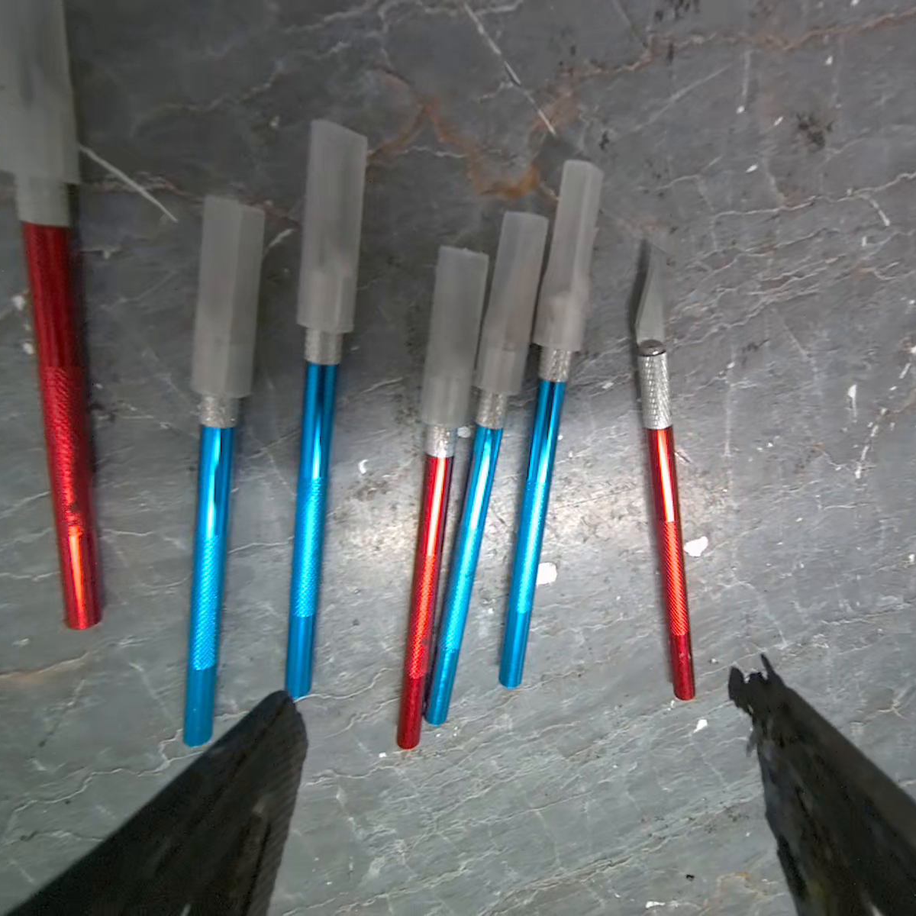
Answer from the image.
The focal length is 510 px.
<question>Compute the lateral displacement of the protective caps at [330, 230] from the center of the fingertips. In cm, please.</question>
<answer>left: 4</answer>
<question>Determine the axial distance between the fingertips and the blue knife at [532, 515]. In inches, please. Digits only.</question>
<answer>2</answer>
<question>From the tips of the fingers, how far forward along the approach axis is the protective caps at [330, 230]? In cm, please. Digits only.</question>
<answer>6</answer>
